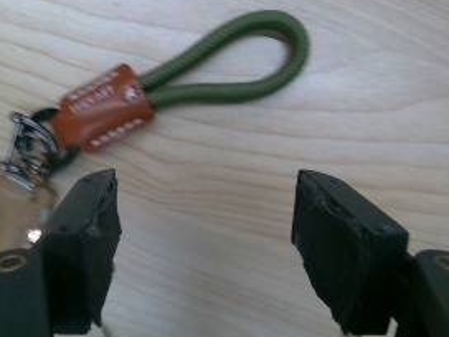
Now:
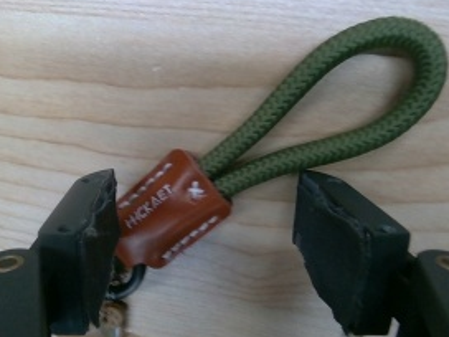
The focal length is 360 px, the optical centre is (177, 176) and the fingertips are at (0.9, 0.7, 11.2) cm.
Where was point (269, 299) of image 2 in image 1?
[173, 203]
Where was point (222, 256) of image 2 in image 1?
[140, 160]
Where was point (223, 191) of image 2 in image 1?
[150, 101]
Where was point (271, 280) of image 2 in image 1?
[175, 185]
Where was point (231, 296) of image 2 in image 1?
[144, 196]
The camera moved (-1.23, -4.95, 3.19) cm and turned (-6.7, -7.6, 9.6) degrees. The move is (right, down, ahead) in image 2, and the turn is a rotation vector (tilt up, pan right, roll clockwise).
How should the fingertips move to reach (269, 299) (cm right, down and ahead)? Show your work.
In image 1: (173, 203)
Lens distortion: small
With the camera's turn undone = (173, 203) rotated by (6.7, 7.6, -9.6) degrees = (222, 157)
Shift in y = 157 - 299 = -142 px
Pixels from centre = 157 - 176 = -19 px
Depth = (focal length × move down - pixels from centre × move ahead) / shift = (360 × (-4.95) - (-19) × 3.19) / (-142) = (-1782 - (-60.61)) / (-142) = -1721.39 / (-142) = 12.1 cm
Right of the camera = (x - centre x) × depth / focal length = (269 - 177) × 12.1 / 360 = 3.1 cm
Down from the camera = (y - centre y) × depth / focal length = (299 - 176) × 12.1 / 360 = 4.1 cm
Offset = (right, down, depth) - fingertips = (3.1, 4.1, 12.1) - (0.9, 0.7, 11.2) = (2.2, 3.4, 0.9) cm
Would closing now pinch that exact spot? no
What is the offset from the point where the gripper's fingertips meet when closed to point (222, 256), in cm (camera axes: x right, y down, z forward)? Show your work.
In image 1: (140, 160)
Lens distortion: small
With the camera's turn undone = (140, 160) rotated by (6.7, 7.6, -9.6) degrees = (182, 120)
Shift in y = 120 - 256 = -136 px
Pixels from centre = 120 - 176 = -56 px
Depth = (focal length × move down - pixels from centre × move ahead) / shift = (360 × (-4.95) - (-56) × 3.19) / (-136) = (-1782 - (-178.64)) / (-136) = -1603.36 / (-136) = 11.8 cm
Right of the camera = (x - centre x) × depth / focal length = (222 - 177) × 11.8 / 360 = 1.5 cm
Down from the camera = (y - centre y) × depth / focal length = (256 - 176) × 11.8 / 360 = 2.6 cm
Offset = (right, down, depth) - fingertips = (1.5, 2.6, 11.8) - (0.9, 0.7, 11.2) = (0.6, 1.9, 0.6) cm
Would closing now pinch that exact spot? no
